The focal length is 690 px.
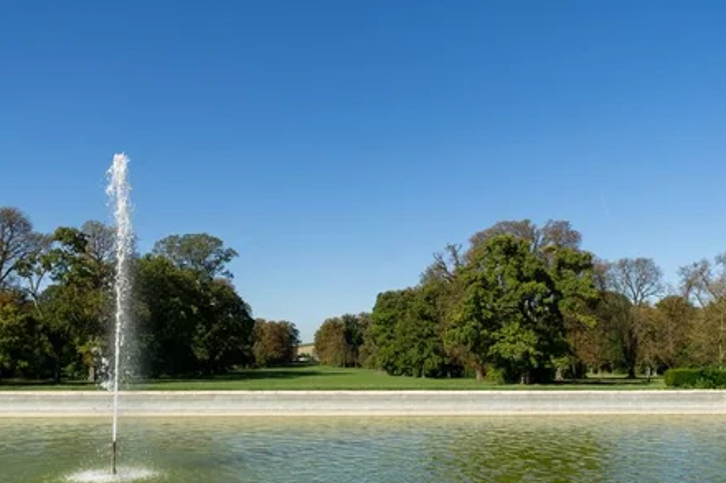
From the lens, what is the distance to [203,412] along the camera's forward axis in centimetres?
2591

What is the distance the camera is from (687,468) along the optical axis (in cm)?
1506

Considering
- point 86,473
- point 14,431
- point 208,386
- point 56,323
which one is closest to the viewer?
point 86,473

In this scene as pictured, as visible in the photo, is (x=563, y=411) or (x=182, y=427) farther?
(x=563, y=411)

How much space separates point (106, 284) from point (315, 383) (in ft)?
52.0

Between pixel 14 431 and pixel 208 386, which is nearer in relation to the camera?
pixel 14 431

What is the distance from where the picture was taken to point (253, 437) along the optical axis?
1993 centimetres

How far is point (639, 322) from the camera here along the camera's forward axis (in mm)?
55798

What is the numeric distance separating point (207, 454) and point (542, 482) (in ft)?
26.7

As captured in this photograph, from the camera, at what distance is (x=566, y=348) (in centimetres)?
4147

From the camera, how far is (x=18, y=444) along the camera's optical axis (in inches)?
725

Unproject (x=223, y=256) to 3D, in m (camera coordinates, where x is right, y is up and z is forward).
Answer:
(-13.85, -1.51, 68.53)

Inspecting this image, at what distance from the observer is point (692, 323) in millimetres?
55854

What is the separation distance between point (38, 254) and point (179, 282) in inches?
426

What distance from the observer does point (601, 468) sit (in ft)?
49.3

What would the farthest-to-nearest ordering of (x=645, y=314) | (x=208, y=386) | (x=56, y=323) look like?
(x=645, y=314), (x=56, y=323), (x=208, y=386)

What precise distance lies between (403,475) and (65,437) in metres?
11.2

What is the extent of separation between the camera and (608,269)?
6280 cm

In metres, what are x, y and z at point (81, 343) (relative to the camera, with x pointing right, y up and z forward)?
(-18.35, -6.69, 44.68)

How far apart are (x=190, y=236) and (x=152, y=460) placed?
52880mm

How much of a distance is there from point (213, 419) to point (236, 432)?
4.06 meters

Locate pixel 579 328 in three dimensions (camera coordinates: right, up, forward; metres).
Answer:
(15.67, -6.34, 49.79)

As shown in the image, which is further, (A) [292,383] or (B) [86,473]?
(A) [292,383]
